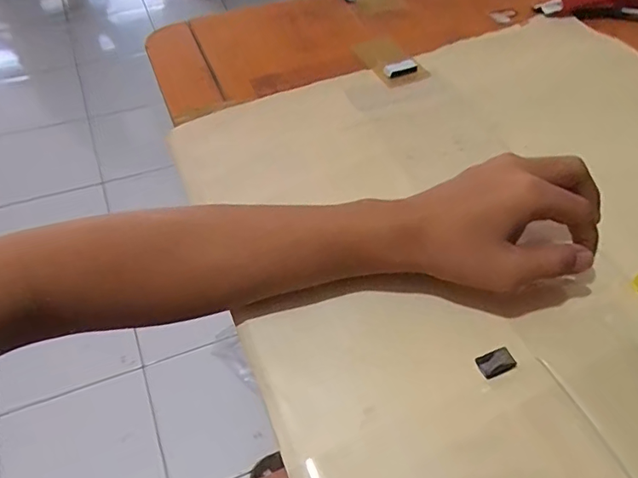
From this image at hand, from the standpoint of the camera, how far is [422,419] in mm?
282

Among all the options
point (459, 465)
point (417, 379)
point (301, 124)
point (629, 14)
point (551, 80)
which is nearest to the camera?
point (459, 465)

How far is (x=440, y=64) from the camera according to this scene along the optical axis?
48.6cm

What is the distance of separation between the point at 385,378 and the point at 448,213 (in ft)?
0.346

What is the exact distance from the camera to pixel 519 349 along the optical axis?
307mm

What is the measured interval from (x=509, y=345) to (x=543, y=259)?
0.056 metres

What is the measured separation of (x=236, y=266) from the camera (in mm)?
302

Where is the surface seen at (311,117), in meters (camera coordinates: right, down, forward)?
(-0.006, -0.099, 0.412)

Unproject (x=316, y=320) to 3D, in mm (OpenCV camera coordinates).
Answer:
(-2, 52, 321)

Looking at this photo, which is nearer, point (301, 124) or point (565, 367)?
point (565, 367)

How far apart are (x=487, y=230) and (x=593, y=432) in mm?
131

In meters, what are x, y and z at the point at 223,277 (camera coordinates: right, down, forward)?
(-0.057, 0.023, 0.303)

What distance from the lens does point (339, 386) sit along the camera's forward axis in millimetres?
295

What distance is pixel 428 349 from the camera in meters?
0.307

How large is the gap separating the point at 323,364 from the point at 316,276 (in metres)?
0.053

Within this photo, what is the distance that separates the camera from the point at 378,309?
32.2 cm

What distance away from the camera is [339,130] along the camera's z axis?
0.418 meters

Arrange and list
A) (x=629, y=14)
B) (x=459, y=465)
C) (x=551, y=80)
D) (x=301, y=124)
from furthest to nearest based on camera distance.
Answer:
1. (x=629, y=14)
2. (x=551, y=80)
3. (x=301, y=124)
4. (x=459, y=465)

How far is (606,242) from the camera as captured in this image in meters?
0.363

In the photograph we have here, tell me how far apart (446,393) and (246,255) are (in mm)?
143

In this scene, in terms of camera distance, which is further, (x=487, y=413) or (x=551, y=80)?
(x=551, y=80)

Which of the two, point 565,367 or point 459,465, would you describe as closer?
point 459,465

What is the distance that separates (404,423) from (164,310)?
6.19 inches
